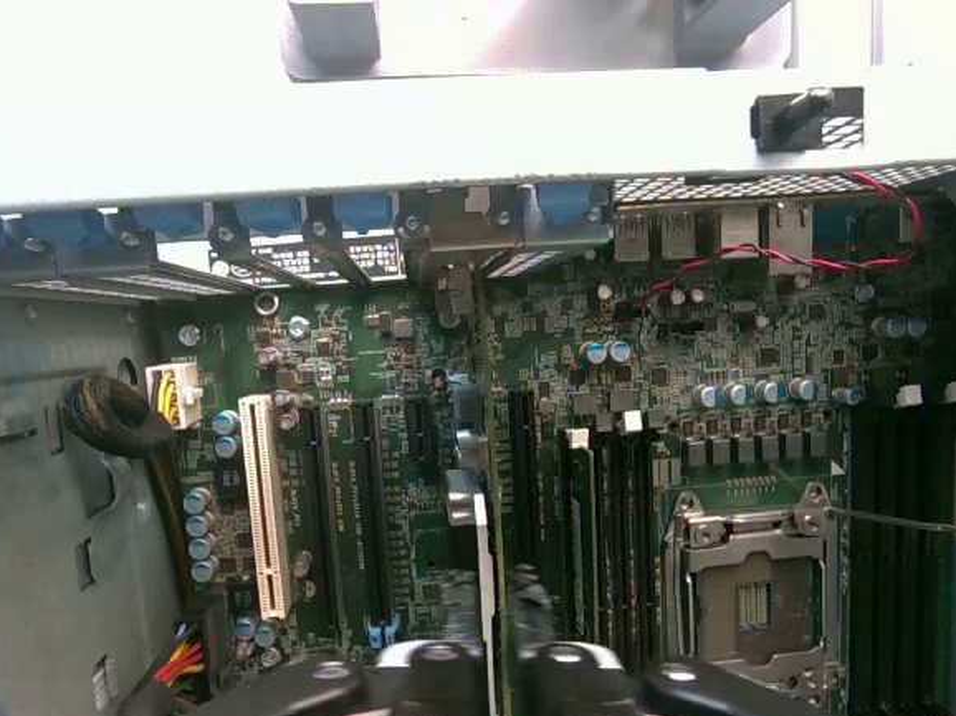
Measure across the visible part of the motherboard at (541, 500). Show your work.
True size ~ 28.1 cm
Edges: (193, 560), (875, 444)
Size in the image = sqrt((875 - 193)**2 + (560 - 444)**2) = 692 px
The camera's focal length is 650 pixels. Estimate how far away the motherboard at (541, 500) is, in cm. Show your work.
Distance from the camera = focal length * true size / size in the image = 650 * 28.1 / 692 = 26.4 cm
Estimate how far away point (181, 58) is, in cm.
25.3
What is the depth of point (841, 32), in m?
0.273
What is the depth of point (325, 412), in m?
0.255
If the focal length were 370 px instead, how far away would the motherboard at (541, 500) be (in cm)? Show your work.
Distance from the camera = focal length * true size / size in the image = 370 * 28.1 / 692 = 15.0 cm
